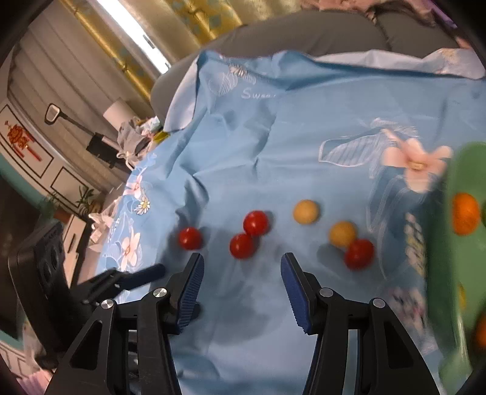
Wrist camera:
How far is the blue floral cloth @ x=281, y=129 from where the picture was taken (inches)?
About 11.3 inches.
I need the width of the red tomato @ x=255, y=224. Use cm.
About 2.7 centimetres.
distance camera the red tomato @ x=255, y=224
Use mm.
About 200 millimetres.
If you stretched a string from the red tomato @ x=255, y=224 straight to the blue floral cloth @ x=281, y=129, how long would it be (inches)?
About 7.0 inches.
